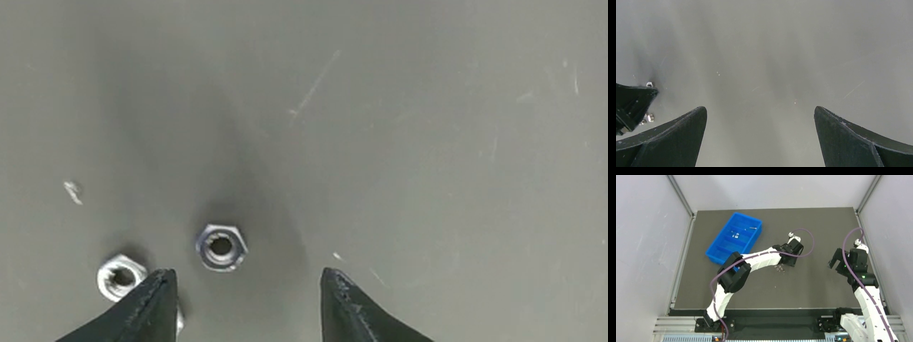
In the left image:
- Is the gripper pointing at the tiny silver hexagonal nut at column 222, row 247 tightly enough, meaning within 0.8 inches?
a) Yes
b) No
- a
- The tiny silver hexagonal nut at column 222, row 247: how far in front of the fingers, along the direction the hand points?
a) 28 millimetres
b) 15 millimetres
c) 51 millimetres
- b
